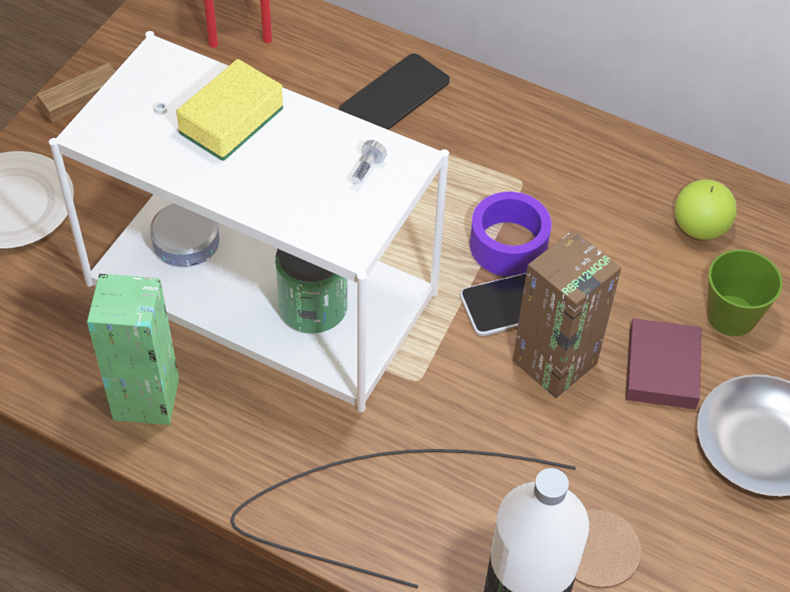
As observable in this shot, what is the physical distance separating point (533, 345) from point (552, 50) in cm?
63.9

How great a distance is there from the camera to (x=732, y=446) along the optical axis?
168.5cm

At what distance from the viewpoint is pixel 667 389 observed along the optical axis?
170.4 cm

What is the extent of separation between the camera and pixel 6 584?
2225 mm

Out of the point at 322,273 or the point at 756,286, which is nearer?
the point at 322,273

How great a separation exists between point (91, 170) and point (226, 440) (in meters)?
0.46

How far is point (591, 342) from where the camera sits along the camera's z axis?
5.524 ft

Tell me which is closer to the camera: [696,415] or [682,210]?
[696,415]

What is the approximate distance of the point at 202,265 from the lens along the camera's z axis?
1806 millimetres

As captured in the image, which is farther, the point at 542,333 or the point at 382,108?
the point at 382,108

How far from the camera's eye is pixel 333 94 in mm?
2007

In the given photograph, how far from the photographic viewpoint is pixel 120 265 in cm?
180.4

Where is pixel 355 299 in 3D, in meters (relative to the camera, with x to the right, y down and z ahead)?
(-0.050, 0.005, 1.781)

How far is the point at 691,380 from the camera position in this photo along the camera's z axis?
1712 millimetres

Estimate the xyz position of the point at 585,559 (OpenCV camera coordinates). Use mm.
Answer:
(212, 293, 1596)

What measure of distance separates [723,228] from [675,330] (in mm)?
168

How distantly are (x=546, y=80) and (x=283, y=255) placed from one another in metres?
0.71
